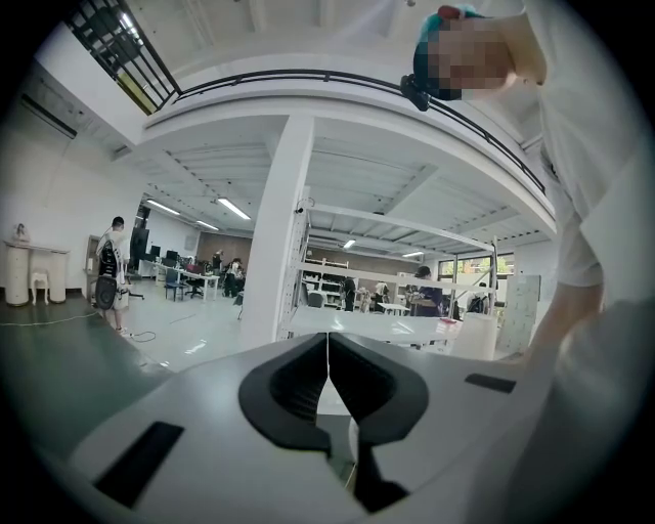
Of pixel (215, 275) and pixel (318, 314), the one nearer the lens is pixel (318, 314).
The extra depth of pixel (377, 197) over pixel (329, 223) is 120 cm.
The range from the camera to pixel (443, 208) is 246 cm.
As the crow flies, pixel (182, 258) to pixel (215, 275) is 127 cm.
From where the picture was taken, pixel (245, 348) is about 84 cm away.
